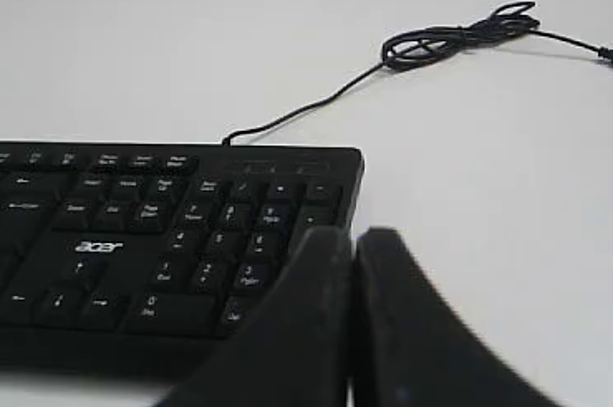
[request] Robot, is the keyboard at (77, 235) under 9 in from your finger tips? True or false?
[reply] false
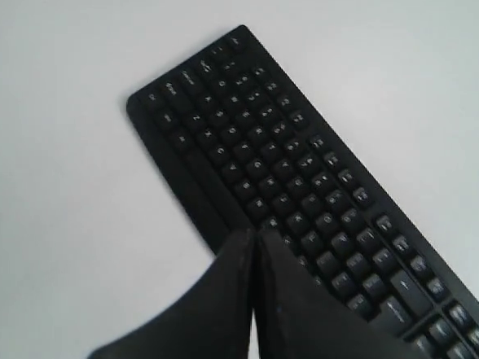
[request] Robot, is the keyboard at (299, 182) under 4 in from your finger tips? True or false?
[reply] false
